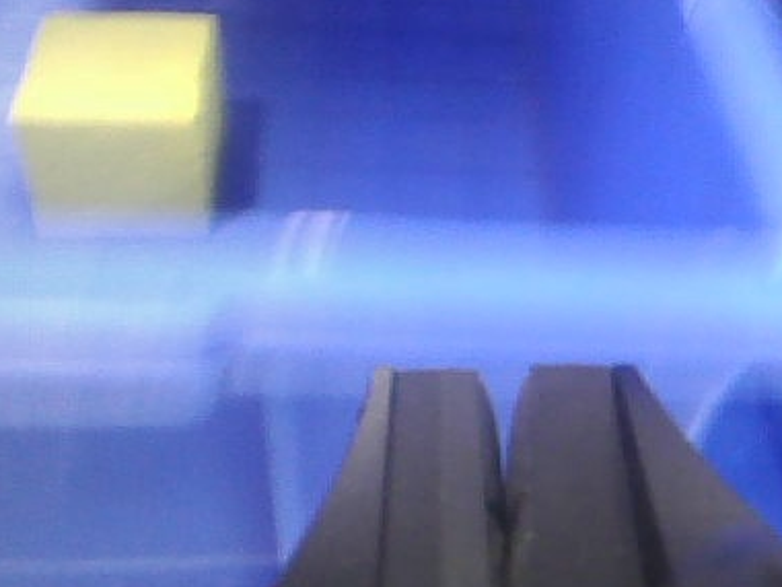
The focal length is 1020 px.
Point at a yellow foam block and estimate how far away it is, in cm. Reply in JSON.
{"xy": [116, 114], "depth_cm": 34.6}
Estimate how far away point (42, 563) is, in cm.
25.4
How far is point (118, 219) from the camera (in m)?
0.369
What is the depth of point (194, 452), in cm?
22.6
